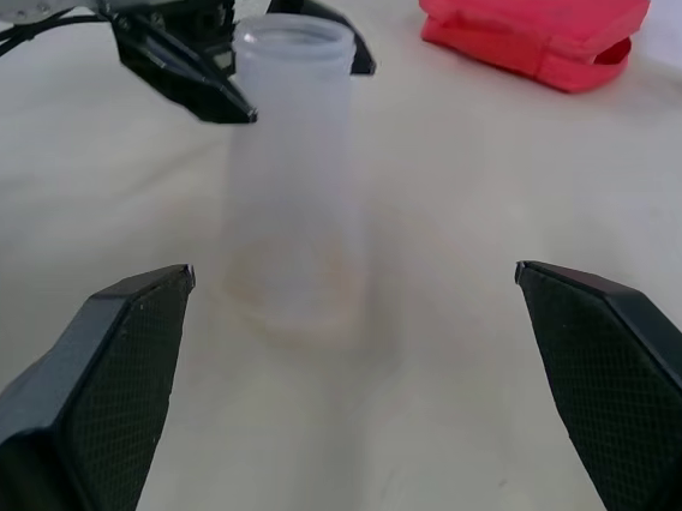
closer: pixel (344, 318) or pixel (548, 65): pixel (344, 318)
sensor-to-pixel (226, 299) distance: 25.0 cm
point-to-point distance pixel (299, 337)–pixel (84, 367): 18.0 cm
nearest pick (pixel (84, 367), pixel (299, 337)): pixel (84, 367)
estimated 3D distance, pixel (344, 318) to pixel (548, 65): 40.4 cm
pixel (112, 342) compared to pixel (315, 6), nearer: pixel (112, 342)
